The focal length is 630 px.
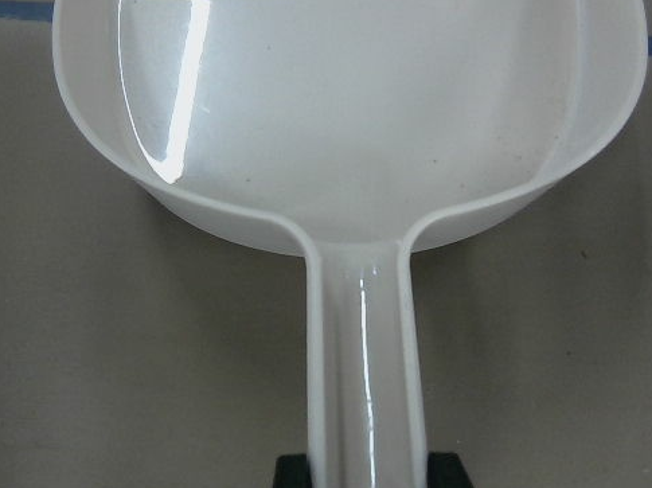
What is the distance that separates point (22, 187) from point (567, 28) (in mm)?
244

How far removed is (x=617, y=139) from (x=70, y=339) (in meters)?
0.26

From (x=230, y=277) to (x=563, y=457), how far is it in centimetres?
15.9

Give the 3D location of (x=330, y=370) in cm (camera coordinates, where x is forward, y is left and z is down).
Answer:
(17.1, -0.1, 3.5)

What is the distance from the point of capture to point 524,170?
10.12 inches

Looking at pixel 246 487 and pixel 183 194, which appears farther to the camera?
pixel 246 487

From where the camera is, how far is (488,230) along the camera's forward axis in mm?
275

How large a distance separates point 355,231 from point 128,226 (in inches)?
3.88

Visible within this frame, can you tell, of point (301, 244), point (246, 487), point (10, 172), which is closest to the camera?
point (301, 244)

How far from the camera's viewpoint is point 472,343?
0.872 feet

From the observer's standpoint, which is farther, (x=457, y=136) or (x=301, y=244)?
(x=457, y=136)

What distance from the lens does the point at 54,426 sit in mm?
254

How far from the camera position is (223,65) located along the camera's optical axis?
27.4cm

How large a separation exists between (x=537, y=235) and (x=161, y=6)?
7.60 inches

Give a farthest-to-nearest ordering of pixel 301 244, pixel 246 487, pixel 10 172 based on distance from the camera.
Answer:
pixel 10 172 → pixel 246 487 → pixel 301 244

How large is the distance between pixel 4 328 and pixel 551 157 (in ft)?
0.78

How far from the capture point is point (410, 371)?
163 millimetres

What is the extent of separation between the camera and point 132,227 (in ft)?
0.89

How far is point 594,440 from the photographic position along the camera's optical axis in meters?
0.26

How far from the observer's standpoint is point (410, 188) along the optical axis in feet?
0.86

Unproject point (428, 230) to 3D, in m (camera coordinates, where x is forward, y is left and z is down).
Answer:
(0.195, -0.032, -0.004)

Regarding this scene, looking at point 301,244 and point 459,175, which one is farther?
point 459,175

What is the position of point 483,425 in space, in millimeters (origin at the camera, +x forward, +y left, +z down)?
(260, -66, 76)
